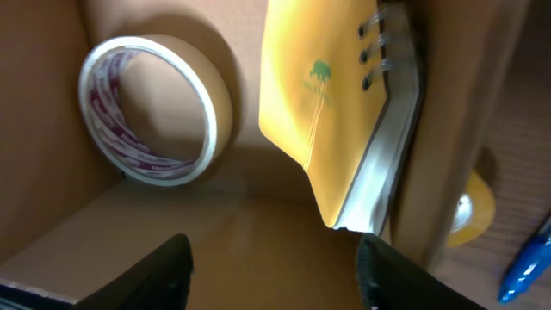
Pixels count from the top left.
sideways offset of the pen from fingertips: 6.0 inches to the right
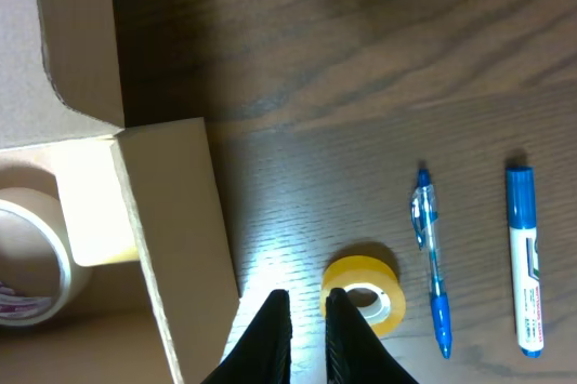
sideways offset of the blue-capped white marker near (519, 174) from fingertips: 5.0 inches to the right
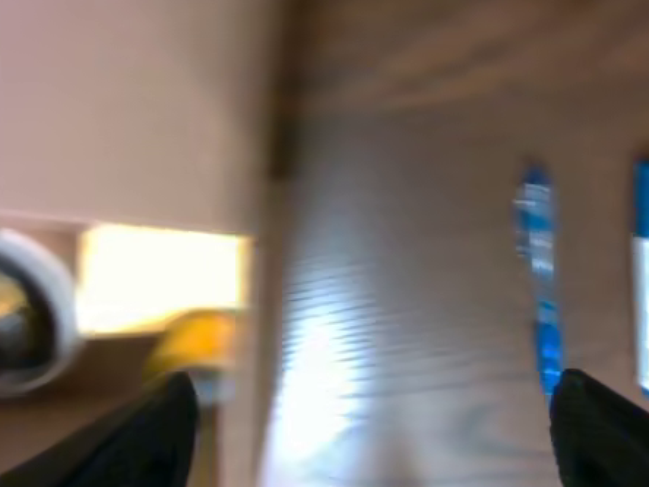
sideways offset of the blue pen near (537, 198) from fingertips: 3.3 inches to the right
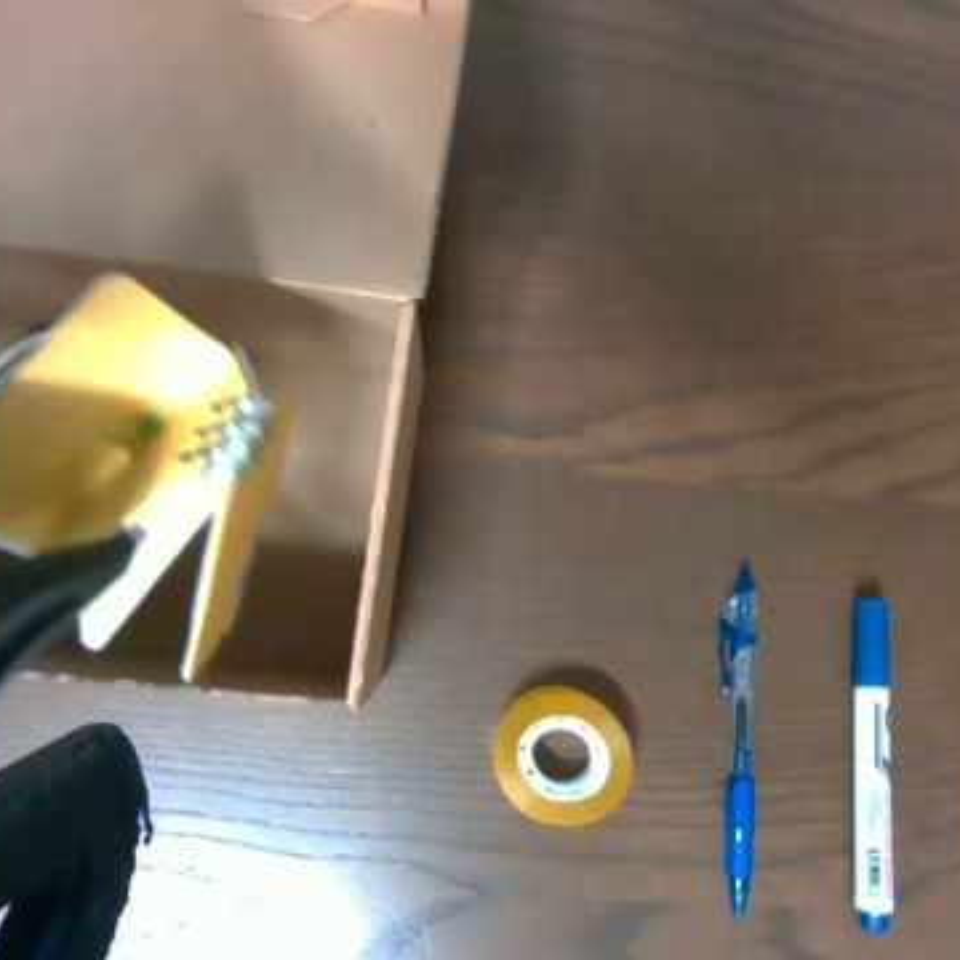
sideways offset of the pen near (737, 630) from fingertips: 3.1 inches to the right
